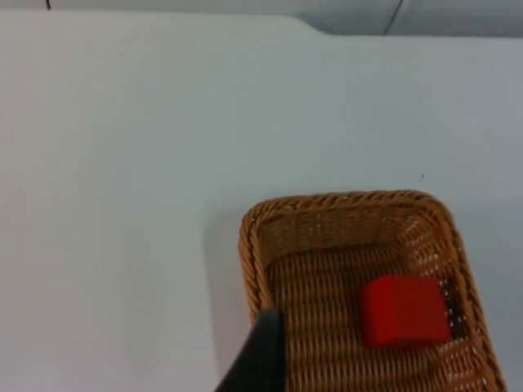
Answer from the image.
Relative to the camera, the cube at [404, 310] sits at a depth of 40 centimetres.
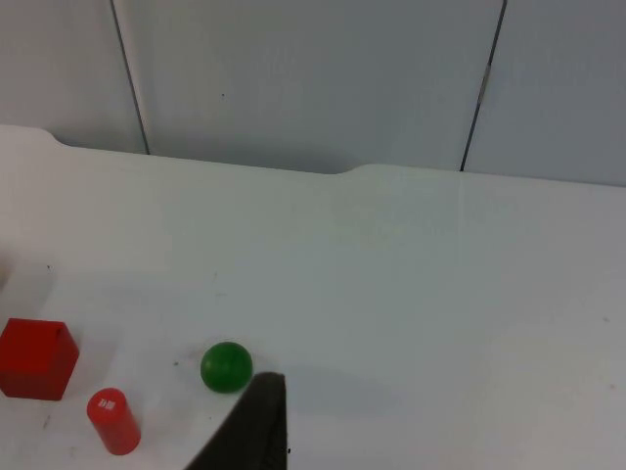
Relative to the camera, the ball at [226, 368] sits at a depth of 50 centimetres.
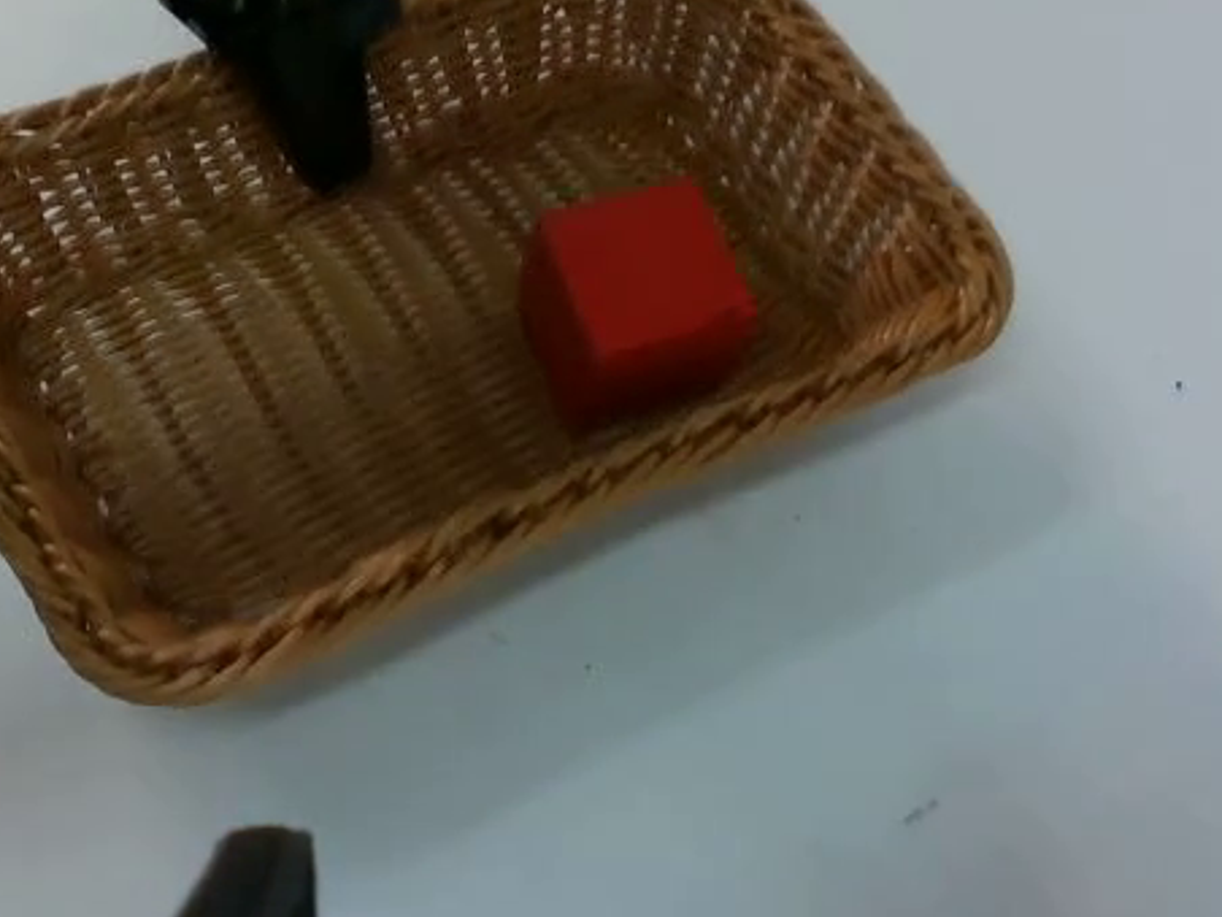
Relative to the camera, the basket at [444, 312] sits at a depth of 55 centimetres.
